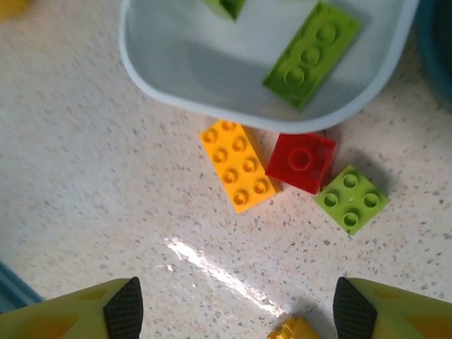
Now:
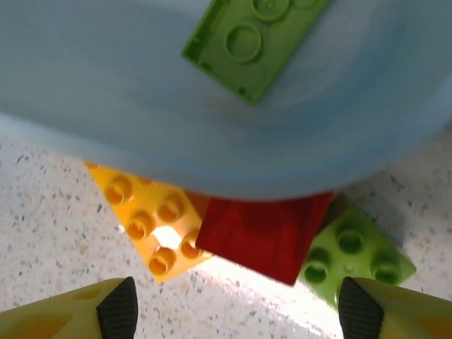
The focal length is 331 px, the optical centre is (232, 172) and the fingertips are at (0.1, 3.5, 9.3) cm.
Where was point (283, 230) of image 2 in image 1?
[310, 165]
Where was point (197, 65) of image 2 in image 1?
[269, 89]
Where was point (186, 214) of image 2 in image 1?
[257, 170]
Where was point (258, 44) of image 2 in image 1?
[302, 78]
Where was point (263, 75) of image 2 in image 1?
[305, 93]
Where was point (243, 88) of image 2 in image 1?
[294, 99]
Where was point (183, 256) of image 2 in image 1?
[254, 193]
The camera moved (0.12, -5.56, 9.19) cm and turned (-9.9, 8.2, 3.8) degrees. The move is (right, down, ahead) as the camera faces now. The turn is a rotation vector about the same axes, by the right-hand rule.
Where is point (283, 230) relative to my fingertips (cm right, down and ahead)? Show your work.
Same point in image 1: (310, 165)
Lens distortion: small
With the camera's turn undone = (310, 165) rotated by (9.9, -8.2, -3.8) degrees = (260, 104)
Disparity in y = 104 - 230 = -126 px
Pixels from centre = 104 - 172 = -68 px
Depth = (focal length * move down - pixels from centre * move ahead) / disparity = (331 * (-5.56) - (-68) * 9.19) / (-126) = (-1840.36 - (-624.92)) / (-126) = -1215.44 / (-126) = 9.6 cm
Right of the camera = (x - centre x) * depth / focal length = (283 - 232) * 9.6 / 331 = 1.5 cm
Down from the camera = (y - centre y) * depth / focal length = (230 - 172) * 9.6 / 331 = 1.7 cm
From the fingertips = (right, down, depth) - fingertips = (1.5, 1.7, 9.6) - (0.1, 3.5, 9.3) = (1.4, -1.8, 0.3) cm
Would closing now pinch that exact spot? maybe
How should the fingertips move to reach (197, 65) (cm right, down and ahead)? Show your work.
Same point in image 1: (269, 89)
Lens distortion: small
With the camera's turn undone = (269, 89) rotated by (9.9, -8.2, -3.8) degrees = (214, 24)
Disparity in y = 24 - 65 = -41 px
Pixels from centre = 24 - 172 = -148 px
Depth = (focal length * move down - pixels from centre * move ahead) / disparity = (331 * (-5.56) - (-148) * 9.19) / (-41) = (-1840.36 - (-1360.12)) / (-41) = -480.24 / (-41) = 11.7 cm
Right of the camera = (x - centre x) * depth / focal length = (197 - 232) * 11.7 / 331 = -1.2 cm
Down from the camera = (y - centre y) * depth / focal length = (65 - 172) * 11.7 / 331 = -3.8 cm
From the fingertips = (right, down, depth) - fingertips = (-1.2, -3.8, 11.7) - (0.1, 3.5, 9.3) = (-1.3, -7.3, 2.4) cm
Would closing now pinch that exact spot? no
